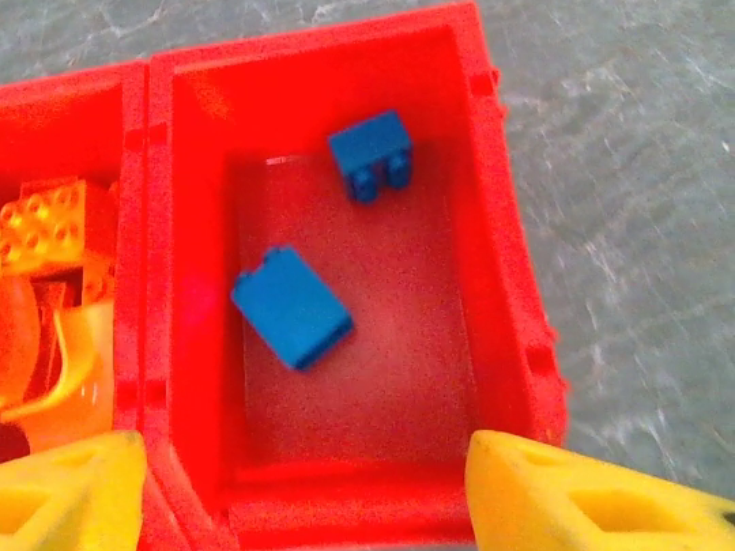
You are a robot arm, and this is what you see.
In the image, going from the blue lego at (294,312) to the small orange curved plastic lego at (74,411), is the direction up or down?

Down

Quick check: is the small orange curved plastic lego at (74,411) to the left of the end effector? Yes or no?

Yes

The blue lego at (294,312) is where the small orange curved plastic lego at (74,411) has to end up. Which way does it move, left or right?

Right

